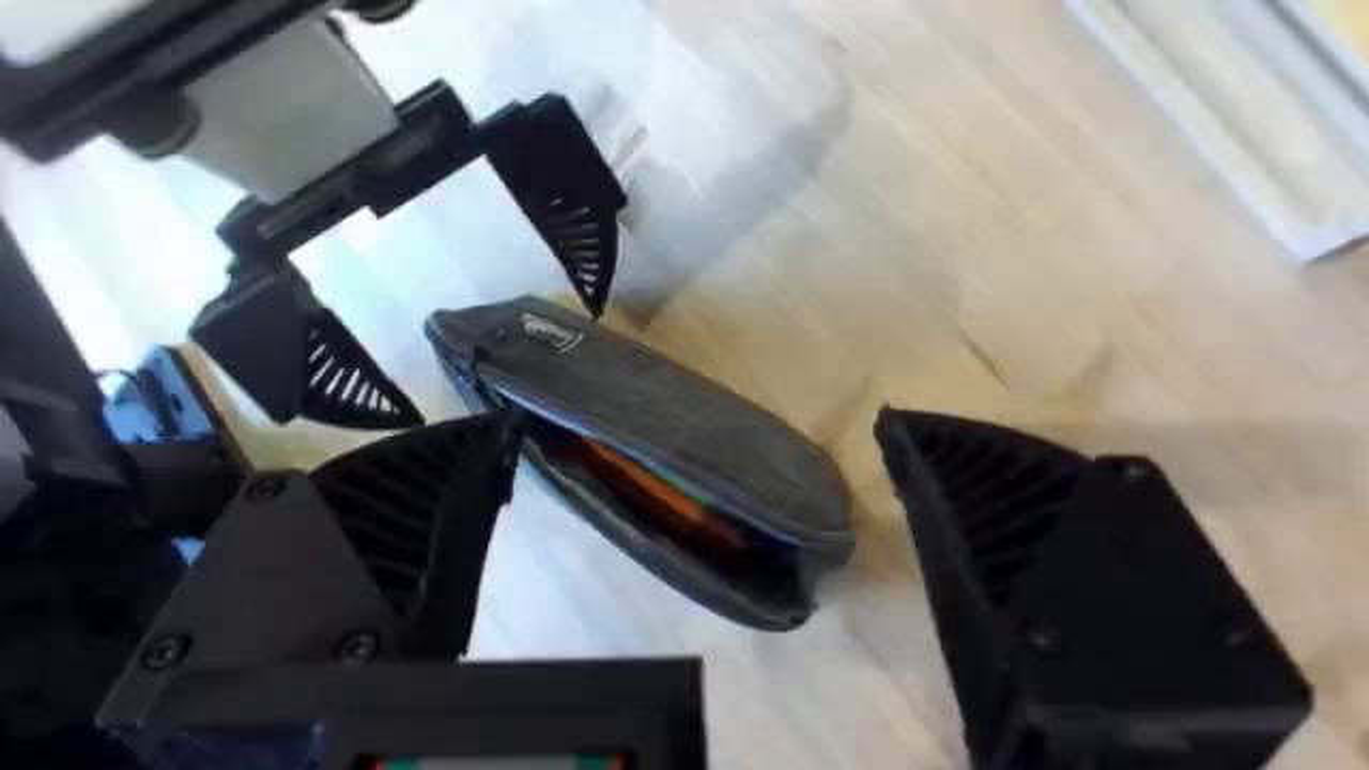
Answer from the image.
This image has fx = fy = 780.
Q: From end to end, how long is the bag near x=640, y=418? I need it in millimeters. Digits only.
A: 235
